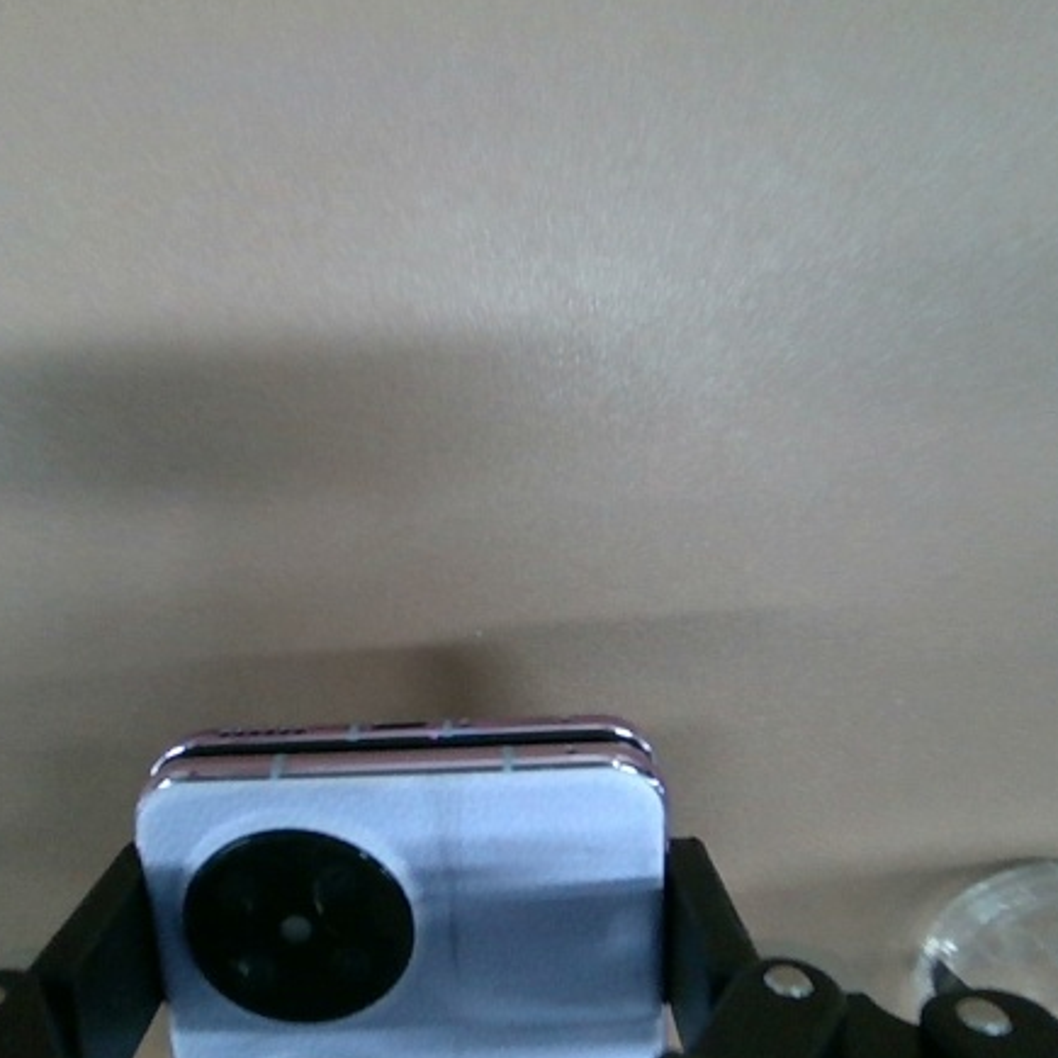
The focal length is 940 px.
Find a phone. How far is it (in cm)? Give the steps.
Pixel: (426, 920)
Edge pixels: (156, 914), (660, 914)
Size in pixels = 660 - 156 = 504 px
Real size: about 7.5 cm
Distance from the camera = focal length * real size / size in pixels = 940 * 7.5 / 504 = 14.0 cm
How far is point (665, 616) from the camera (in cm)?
20.0
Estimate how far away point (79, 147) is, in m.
0.18
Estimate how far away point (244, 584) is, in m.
0.19
